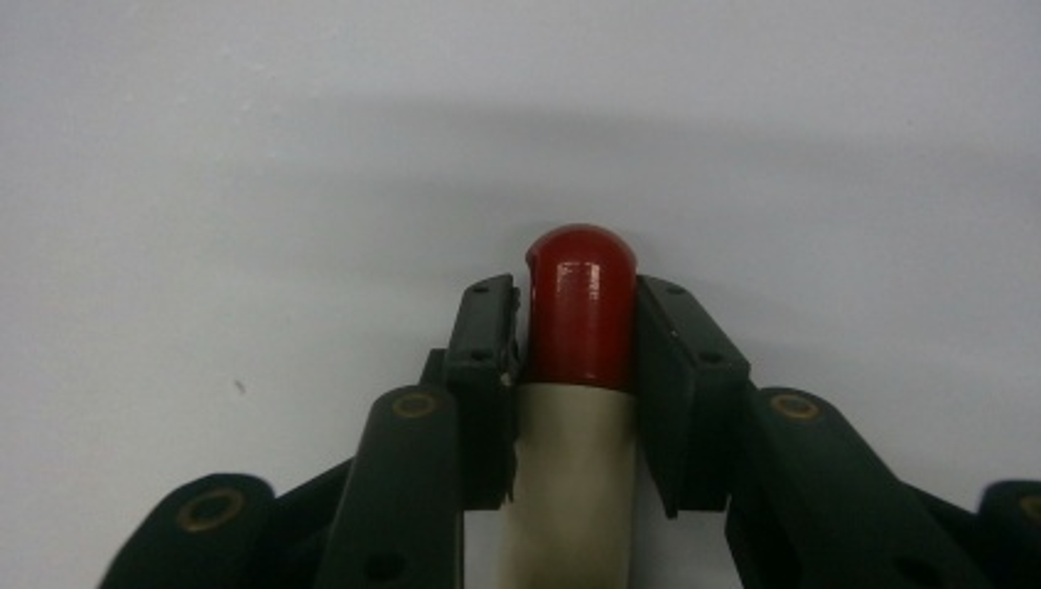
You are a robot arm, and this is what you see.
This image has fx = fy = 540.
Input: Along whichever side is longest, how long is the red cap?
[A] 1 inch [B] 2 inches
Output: [A]
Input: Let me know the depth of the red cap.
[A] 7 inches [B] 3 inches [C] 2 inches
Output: [B]
